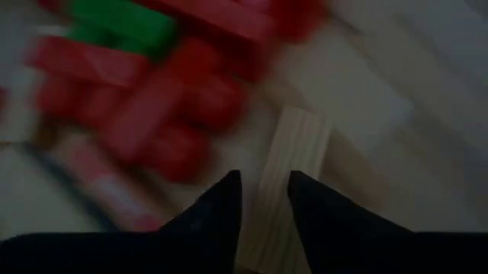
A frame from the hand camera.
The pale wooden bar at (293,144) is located 1.9 cm from the end effector's fingertips.
